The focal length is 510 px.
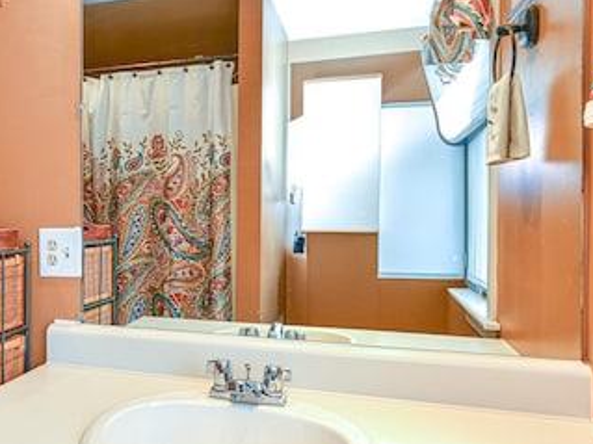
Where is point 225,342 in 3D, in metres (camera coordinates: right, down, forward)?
(-0.16, 0.26, 1.10)

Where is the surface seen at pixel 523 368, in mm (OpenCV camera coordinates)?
(391, 262, 1007)

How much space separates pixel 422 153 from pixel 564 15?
33cm

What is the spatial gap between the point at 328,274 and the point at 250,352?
0.24 metres

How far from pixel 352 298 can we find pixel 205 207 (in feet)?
1.30

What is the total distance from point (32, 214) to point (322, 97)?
2.50 ft

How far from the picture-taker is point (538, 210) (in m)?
1.05

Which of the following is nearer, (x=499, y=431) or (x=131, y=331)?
(x=499, y=431)

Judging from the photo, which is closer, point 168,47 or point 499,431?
point 499,431

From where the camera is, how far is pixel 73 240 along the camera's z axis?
3.83 ft

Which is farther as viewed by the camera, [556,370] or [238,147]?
[238,147]

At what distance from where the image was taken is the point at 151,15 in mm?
1201

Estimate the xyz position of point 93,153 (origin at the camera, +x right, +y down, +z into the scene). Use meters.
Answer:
(-0.51, -0.17, 1.19)

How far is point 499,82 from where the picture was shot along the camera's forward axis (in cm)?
108

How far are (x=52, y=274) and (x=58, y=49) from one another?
561mm

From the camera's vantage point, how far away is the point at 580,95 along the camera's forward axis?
0.97 meters

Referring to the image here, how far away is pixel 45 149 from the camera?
118cm

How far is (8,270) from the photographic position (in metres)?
1.10

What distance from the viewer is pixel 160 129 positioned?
1.24m

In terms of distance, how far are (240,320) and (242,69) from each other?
583 millimetres

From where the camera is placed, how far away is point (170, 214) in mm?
1234
